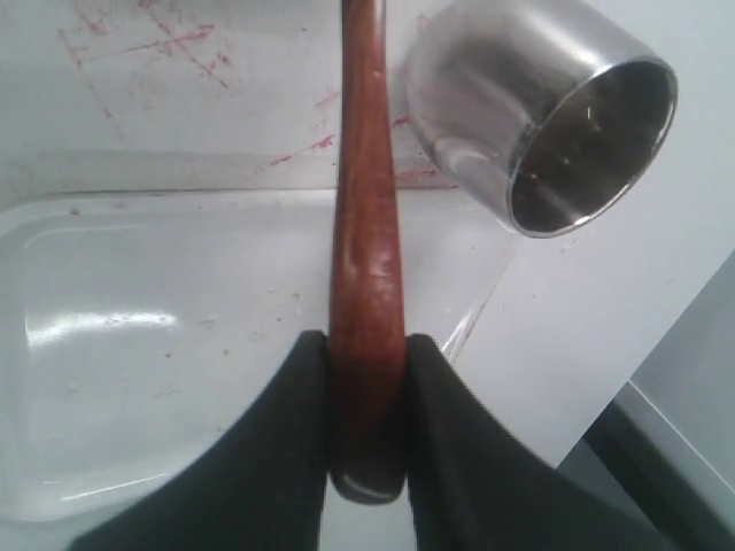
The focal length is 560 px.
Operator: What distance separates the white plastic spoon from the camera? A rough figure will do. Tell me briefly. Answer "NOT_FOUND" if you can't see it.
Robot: NOT_FOUND
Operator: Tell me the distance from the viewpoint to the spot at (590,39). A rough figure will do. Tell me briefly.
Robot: That's 6 in.
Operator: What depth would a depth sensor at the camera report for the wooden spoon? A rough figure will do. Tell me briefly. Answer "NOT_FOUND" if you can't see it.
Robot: Around 4 in.
